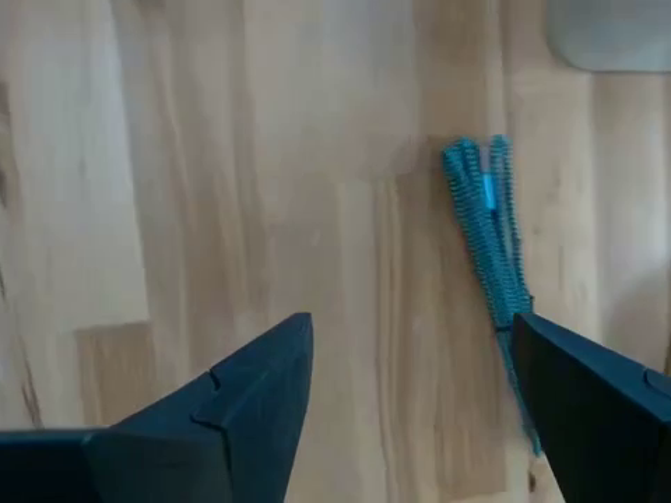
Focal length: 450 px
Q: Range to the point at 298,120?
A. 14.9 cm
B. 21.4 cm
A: B. 21.4 cm
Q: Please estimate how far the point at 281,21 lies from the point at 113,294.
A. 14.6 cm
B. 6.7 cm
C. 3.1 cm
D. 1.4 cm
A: A. 14.6 cm
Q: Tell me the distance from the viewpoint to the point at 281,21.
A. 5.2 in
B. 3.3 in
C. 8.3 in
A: C. 8.3 in
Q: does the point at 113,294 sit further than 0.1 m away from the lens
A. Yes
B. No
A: A. Yes
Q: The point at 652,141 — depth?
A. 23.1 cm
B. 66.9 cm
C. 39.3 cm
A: A. 23.1 cm
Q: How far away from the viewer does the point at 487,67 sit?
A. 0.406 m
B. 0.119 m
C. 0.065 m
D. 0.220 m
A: D. 0.220 m
